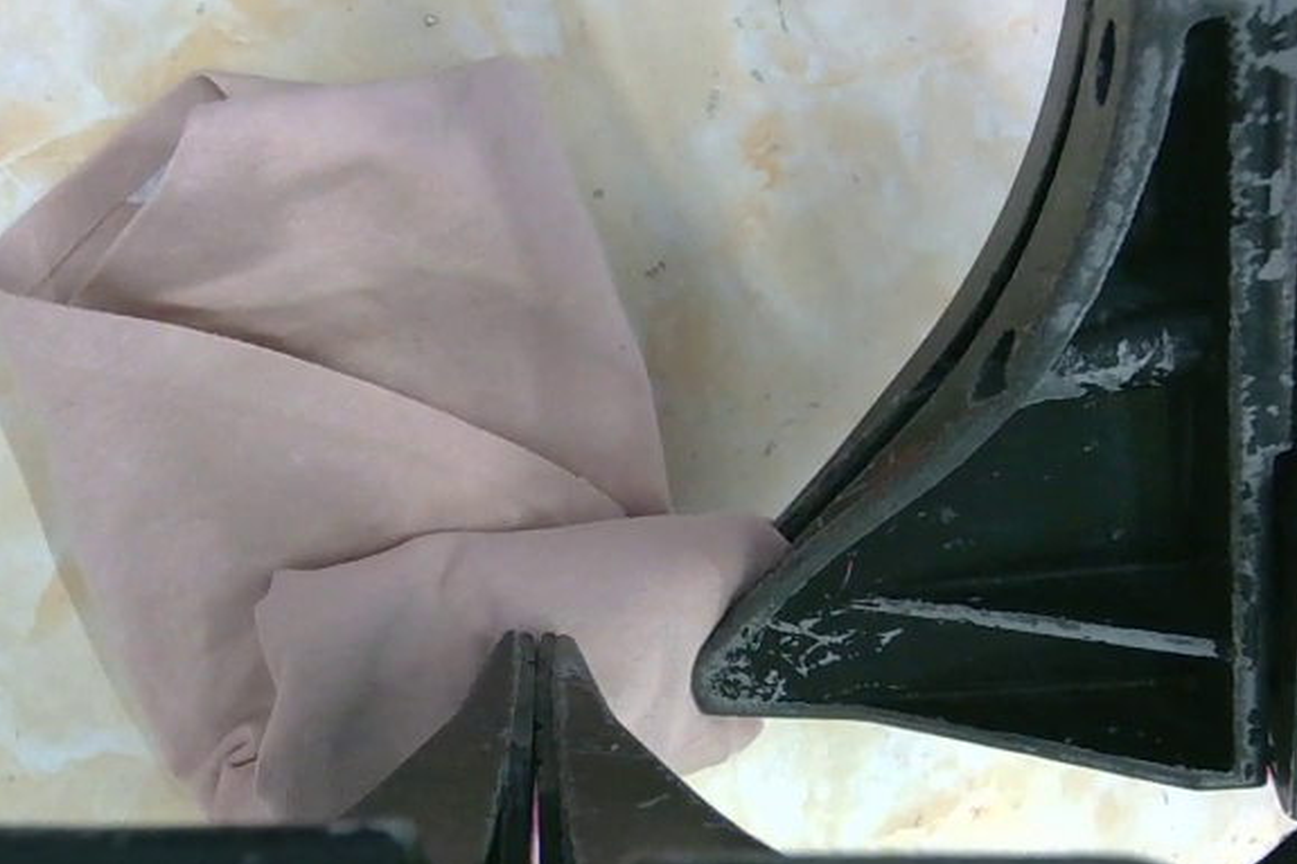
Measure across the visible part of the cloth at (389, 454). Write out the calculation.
Actual size: about 9.9 cm
Edge pixels: (94, 615), (627, 326)
Apparent size = sqrt((627 - 94)^2 + (615 - 326)^2) = 606 px
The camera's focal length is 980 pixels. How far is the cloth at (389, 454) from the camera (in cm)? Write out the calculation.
Distance = focal length * actual size / apparent size = 980 * 9.9 / 606 = 16.0 cm
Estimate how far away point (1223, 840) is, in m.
0.244
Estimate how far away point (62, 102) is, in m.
0.154
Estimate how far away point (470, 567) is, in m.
0.154
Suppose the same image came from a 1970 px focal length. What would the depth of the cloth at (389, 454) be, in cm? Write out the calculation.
Distance = focal length * actual size / apparent size = 1970 * 9.9 / 606 = 32.2 cm
